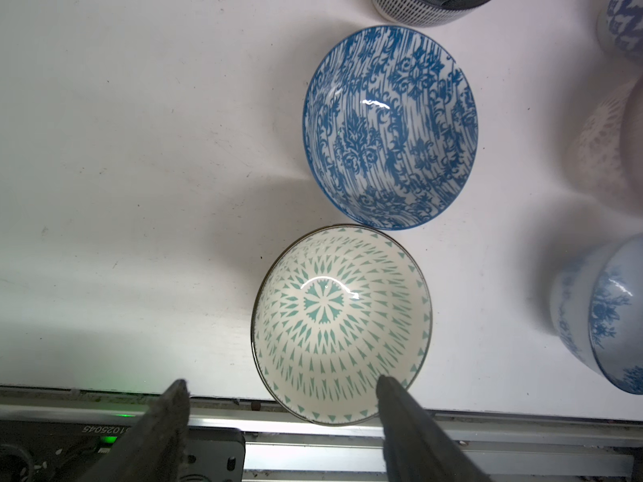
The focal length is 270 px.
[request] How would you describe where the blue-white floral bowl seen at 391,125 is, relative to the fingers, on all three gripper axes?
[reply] 8.2 cm to the right, 6.6 cm up and 16.5 cm forward.
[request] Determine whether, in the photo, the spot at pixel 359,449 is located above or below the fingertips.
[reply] Below.
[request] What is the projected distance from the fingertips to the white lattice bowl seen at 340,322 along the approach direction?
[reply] 10.6 cm.
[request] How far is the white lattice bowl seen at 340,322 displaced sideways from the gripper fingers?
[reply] 4.4 cm to the right.
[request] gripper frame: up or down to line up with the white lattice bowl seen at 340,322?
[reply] Down.
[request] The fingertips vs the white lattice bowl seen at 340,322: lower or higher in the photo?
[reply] Lower.
